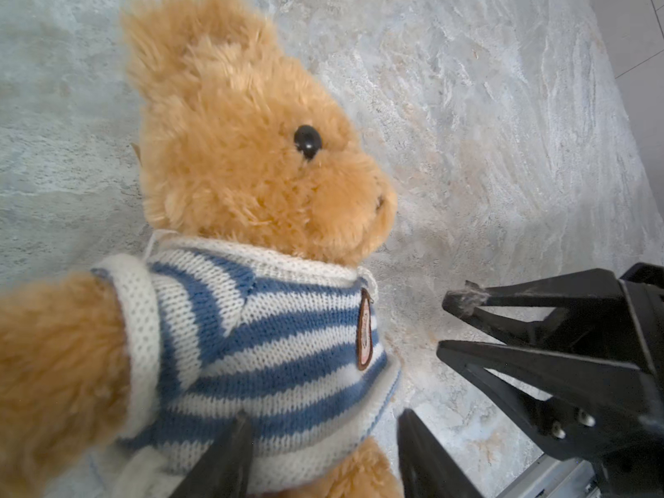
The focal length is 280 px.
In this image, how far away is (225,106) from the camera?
0.334ft

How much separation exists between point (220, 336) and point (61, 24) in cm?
22.2

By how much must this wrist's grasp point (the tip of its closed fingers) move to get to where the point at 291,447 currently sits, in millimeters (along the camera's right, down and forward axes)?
(-10, 7, 0)

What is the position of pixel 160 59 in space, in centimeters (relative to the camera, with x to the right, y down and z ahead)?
(-6.3, -6.4, 10.3)

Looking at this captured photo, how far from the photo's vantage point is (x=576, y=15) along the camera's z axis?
18.53 inches

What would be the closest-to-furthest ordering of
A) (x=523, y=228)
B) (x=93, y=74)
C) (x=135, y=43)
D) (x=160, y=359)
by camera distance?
(x=160, y=359), (x=135, y=43), (x=93, y=74), (x=523, y=228)

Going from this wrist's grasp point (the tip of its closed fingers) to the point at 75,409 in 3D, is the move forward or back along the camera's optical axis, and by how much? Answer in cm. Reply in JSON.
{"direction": "back", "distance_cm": 2.5}

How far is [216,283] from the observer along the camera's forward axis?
0.092m

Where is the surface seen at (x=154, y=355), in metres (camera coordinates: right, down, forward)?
(-0.050, 0.028, 0.075)

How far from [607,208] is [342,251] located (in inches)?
19.01

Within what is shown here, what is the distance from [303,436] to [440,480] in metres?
0.050

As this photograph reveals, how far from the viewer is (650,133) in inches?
20.37

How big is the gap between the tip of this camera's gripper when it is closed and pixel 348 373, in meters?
0.026

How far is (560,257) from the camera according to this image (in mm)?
341

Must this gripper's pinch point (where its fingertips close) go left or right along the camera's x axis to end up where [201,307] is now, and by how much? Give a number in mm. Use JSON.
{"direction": "left", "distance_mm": 38}

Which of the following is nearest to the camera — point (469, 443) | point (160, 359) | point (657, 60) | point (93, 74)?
point (160, 359)

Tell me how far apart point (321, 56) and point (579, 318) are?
0.259 m

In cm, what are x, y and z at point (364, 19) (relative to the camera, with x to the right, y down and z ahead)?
(3.1, -20.5, 28.2)

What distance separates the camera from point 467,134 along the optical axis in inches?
12.34

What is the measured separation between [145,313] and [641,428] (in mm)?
178

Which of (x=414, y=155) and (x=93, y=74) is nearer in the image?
(x=93, y=74)

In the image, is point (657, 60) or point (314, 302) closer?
point (314, 302)

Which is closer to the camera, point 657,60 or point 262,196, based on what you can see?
point 262,196

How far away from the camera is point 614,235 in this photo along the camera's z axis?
40.3 cm

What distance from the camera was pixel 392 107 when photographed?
27.6 cm

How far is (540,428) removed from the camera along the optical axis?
145 millimetres

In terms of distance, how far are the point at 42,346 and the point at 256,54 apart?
114 mm
